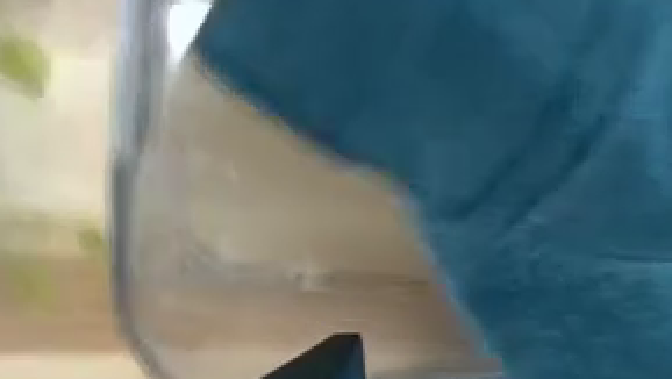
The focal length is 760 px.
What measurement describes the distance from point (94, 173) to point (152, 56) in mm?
41

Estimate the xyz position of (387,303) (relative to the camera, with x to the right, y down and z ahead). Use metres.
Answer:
(0.019, 0.042, 0.279)

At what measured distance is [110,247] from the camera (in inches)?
10.23

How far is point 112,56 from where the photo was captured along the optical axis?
0.835 feet

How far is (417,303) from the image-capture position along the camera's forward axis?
281mm

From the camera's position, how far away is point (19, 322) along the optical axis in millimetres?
256

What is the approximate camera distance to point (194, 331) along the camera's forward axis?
10.50 inches

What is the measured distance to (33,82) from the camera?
25.2cm

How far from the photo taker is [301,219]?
0.27 metres

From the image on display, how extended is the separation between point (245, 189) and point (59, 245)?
0.06 meters

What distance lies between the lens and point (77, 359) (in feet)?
0.85

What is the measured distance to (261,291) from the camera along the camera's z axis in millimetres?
270

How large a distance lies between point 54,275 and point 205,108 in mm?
71

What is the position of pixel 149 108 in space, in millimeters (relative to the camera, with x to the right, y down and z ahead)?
(-57, -25, 259)

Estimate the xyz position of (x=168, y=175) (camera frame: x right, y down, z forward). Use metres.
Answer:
(-0.053, -0.004, 0.262)

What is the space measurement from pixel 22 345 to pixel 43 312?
0.01m

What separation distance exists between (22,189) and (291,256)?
3.32 inches

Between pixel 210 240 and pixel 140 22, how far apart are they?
7.2cm
